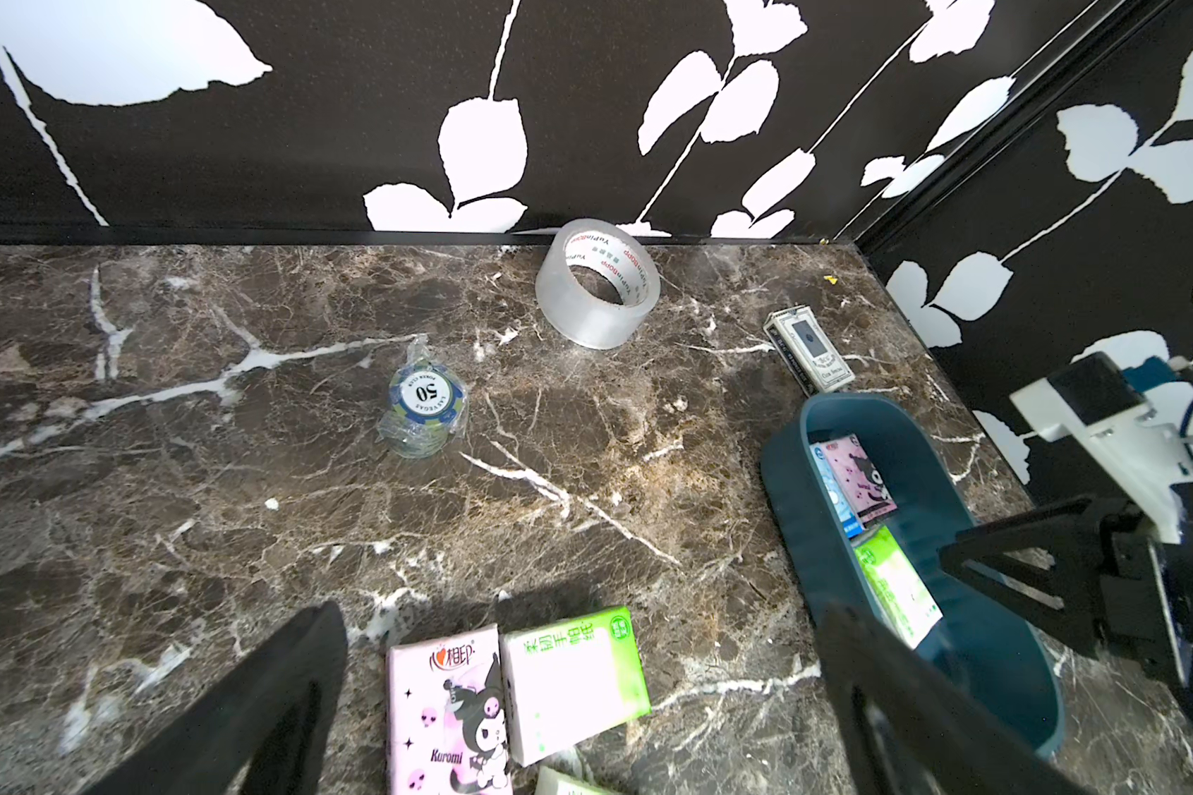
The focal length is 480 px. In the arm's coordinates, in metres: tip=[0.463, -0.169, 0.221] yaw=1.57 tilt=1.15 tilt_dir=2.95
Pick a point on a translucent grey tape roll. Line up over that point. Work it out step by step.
Translucent grey tape roll: at (590, 243)
Where the gripper would land: (443, 692)
Offset right in the image ≈ 0.070 m
Offset up in the image ≈ 0.315 m
Image right, in the arm's axes = (cos(yaw), sin(yaw)) = (cos(1.57), sin(1.57)) = (0.001, 1.000)
Image up, in the arm's axes = (-sin(yaw), cos(yaw)) = (-1.000, 0.001)
Move = offset right × image right + offset up × image up = 0.070 × (0.001, 1.000) + 0.315 × (-1.000, 0.001) = (-0.315, 0.070) m
New position = tip + move = (0.463, -0.169) + (-0.315, 0.070) = (0.148, -0.099) m
Length of the move = √((-0.315)² + 0.070²) = 0.323 m
Already lined up (within 0.02 m)? 0.323 ≥ 0.02, so no
